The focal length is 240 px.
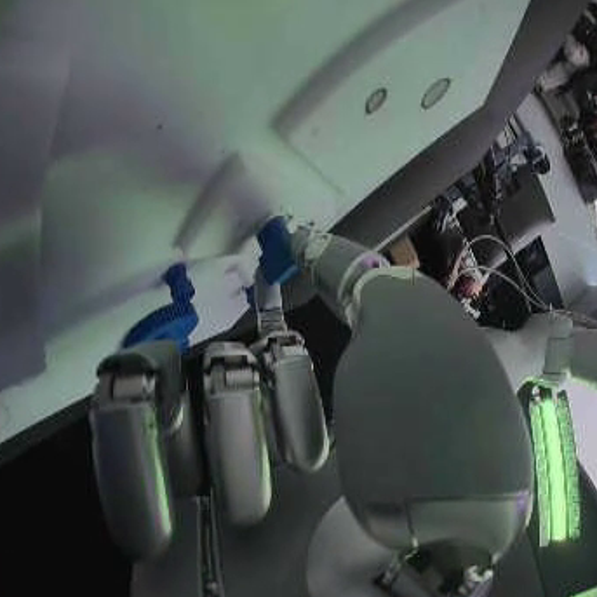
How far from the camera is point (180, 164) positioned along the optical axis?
0.07 meters

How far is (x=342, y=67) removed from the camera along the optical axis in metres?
0.07

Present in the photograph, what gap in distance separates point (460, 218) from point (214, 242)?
1422mm

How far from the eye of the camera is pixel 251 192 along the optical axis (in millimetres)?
106

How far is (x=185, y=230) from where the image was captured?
0.10 meters

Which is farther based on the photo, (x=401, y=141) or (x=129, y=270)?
(x=401, y=141)

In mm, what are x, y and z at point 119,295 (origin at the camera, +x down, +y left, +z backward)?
(-3, 96, -106)

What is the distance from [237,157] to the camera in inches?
3.50

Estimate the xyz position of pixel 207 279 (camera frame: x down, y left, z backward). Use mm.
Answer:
(-12, 67, -167)

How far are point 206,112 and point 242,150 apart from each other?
0.079 ft

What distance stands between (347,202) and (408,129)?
0.08 metres

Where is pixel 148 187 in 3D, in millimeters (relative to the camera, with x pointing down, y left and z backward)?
(-32, 54, -73)

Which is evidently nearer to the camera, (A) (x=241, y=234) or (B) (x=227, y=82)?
(B) (x=227, y=82)

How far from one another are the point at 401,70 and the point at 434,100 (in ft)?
0.17

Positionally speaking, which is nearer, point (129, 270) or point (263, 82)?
point (263, 82)

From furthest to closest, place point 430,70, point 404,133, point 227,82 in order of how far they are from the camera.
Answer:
point 404,133 > point 430,70 > point 227,82

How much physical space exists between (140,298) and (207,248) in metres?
0.05

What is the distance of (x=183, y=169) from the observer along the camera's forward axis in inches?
3.08

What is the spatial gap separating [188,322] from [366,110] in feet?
0.52

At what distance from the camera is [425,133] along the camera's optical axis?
152 mm

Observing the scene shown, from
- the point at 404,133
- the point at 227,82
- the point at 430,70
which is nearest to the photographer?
the point at 227,82

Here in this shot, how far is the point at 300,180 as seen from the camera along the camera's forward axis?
0.410 feet

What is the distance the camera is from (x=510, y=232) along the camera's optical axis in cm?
96.4
